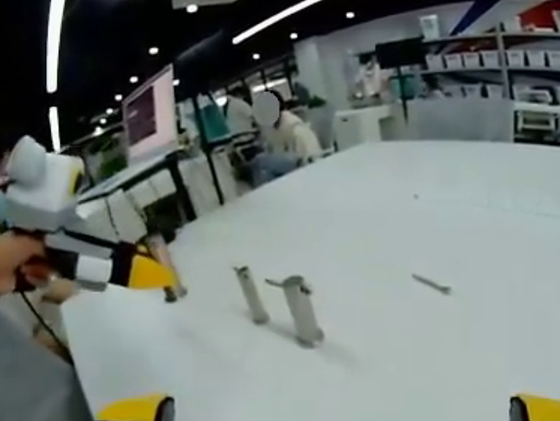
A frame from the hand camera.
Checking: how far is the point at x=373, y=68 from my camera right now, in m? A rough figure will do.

Around 4.44 metres.

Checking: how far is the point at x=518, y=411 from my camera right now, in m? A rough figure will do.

Around 0.06 metres.

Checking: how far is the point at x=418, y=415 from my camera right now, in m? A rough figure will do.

Around 0.17 metres.

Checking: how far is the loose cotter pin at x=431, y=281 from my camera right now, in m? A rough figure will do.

Around 0.30 metres.

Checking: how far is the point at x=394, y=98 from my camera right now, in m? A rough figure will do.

Around 4.15 metres.

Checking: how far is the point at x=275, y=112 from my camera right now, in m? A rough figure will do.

Around 2.39 metres.

